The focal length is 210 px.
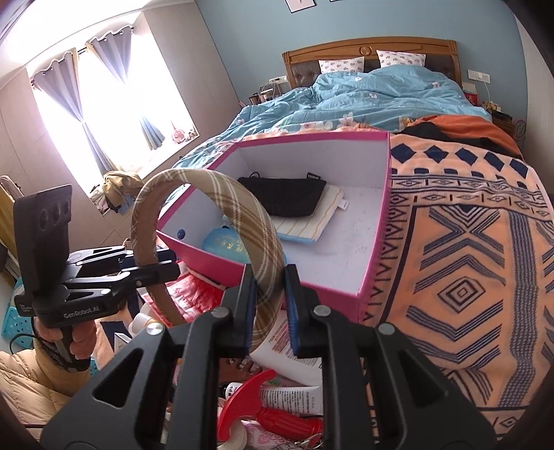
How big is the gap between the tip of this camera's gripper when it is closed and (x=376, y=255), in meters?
0.093

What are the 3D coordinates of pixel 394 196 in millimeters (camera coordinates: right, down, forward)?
(203, -34, 300)

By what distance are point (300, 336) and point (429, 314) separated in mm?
195

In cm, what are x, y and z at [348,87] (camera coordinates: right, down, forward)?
(56.6, -91.9, 122.8)

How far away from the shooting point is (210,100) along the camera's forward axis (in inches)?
90.36

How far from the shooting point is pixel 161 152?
2.246 meters

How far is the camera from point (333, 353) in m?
0.055

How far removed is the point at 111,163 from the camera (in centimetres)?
180.8

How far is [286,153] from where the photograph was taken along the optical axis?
366mm

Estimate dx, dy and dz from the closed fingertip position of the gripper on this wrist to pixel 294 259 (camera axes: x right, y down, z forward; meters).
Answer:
(0.034, 0.021, 0.157)

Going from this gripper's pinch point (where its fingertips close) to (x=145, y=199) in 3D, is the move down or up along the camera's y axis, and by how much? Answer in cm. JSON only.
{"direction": "up", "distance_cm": 5.0}

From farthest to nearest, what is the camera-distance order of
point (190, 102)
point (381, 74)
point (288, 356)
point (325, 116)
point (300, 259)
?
point (190, 102), point (381, 74), point (325, 116), point (300, 259), point (288, 356)

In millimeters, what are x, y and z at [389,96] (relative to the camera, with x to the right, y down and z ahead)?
(787, -785, 1060)

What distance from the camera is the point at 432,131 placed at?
449 millimetres

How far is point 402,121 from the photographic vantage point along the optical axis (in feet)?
2.034

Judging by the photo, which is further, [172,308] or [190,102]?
[190,102]

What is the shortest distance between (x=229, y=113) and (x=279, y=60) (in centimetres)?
99.1

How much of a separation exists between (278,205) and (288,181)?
0.220 ft

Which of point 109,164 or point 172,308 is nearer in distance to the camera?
point 172,308

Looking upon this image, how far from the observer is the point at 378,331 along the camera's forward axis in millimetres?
62

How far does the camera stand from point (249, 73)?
7.260ft

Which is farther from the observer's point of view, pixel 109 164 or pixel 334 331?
pixel 109 164

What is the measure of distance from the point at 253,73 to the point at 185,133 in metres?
1.130

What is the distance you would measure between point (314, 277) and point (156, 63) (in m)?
2.713

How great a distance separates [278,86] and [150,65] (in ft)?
5.083

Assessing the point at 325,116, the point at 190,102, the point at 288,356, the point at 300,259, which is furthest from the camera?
the point at 190,102

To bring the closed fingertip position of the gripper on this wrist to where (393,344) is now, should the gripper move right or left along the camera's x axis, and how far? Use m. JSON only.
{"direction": "right", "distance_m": 0.042}
